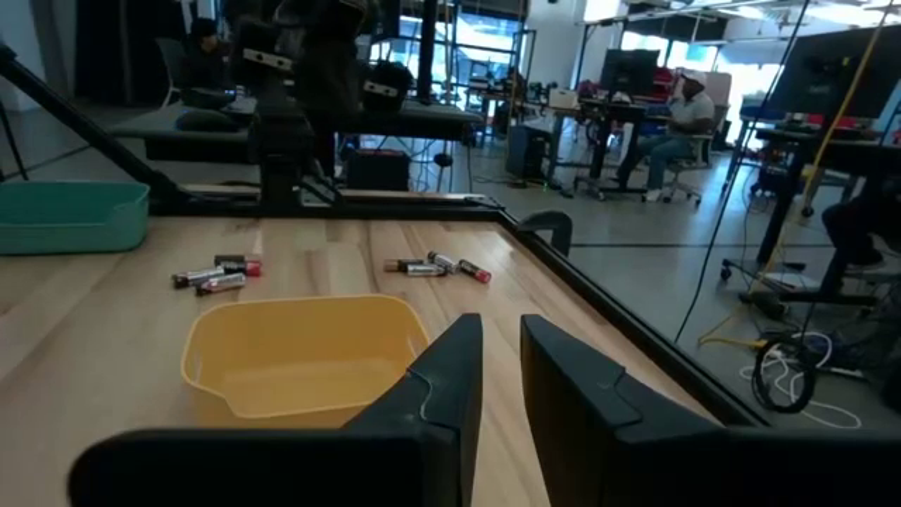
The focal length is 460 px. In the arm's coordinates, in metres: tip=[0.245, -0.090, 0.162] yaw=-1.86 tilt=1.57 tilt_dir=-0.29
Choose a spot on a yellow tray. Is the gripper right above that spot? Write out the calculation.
Yellow tray: pixel (292, 361)
Spot straight below the gripper: below the image
Error right in the image ≈ -0.126 m
Error up in the image ≈ 0.220 m
Image right, in the arm's axes = (cos(yaw), sin(yaw)) = (cos(-1.86), sin(-1.86)) = (-0.285, -0.958)
Image up, in the arm's axes = (-sin(yaw), cos(yaw)) = (0.958, -0.285)
Move = error right × image right + error up × image up = -0.126 × (-0.285, -0.958) + 0.220 × (0.958, -0.285) = (0.247, 0.058) m
Target = tip + move = (0.245, -0.090) + (0.247, 0.058) = (0.492, -0.032) m
Distance to move = √(0.247² + 0.058²) = 0.254 m
Lined up (within 0.02 m)? 0.254 ≥ 0.02, so no
